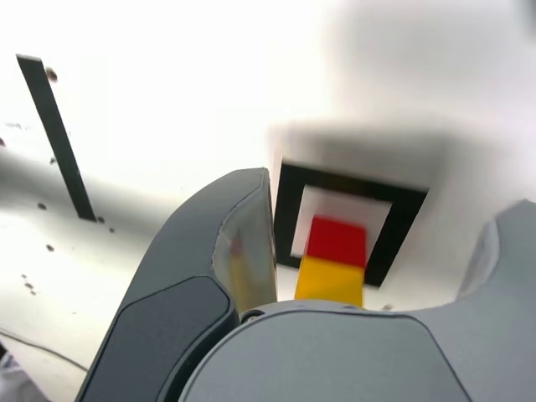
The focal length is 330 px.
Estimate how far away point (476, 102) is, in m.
0.17
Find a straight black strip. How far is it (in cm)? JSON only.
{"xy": [32, 67], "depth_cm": 22.5}
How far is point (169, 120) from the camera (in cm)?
22.4
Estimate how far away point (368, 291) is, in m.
0.28
